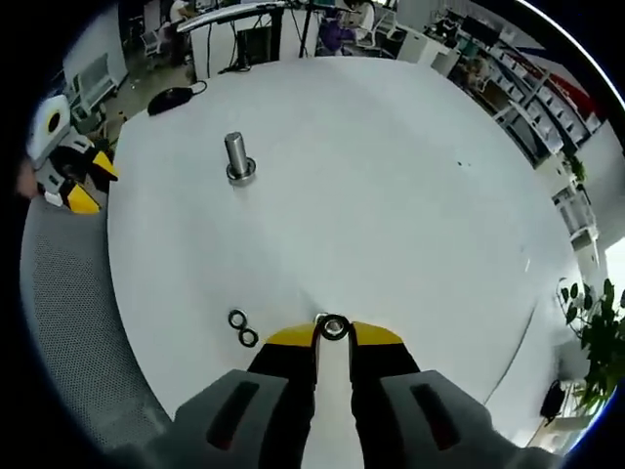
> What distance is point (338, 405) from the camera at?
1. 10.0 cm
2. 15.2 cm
2.
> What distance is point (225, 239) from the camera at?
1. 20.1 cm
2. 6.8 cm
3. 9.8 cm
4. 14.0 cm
1.
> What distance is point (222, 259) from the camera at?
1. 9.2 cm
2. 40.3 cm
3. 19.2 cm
3.
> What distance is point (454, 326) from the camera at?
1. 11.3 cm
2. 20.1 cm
2.
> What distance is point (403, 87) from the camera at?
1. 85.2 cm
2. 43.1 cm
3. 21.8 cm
2.
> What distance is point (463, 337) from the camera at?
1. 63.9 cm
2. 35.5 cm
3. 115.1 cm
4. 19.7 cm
4.
